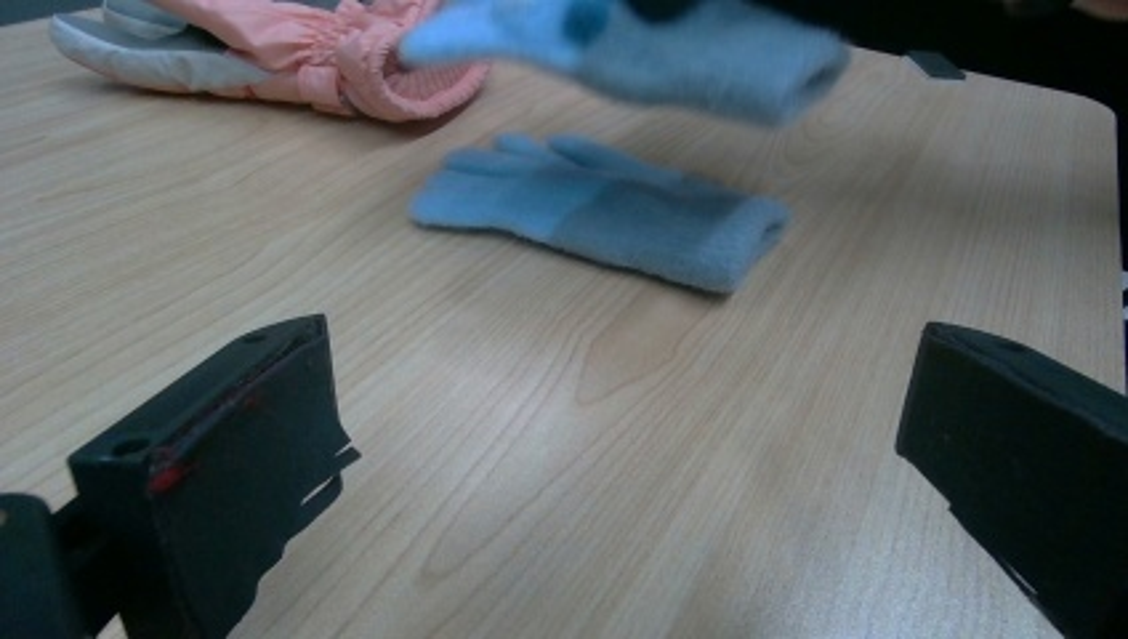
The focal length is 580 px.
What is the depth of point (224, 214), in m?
0.22
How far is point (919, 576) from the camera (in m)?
0.13
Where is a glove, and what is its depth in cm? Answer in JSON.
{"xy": [565, 193], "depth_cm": 21.5}
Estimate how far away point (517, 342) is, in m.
0.17
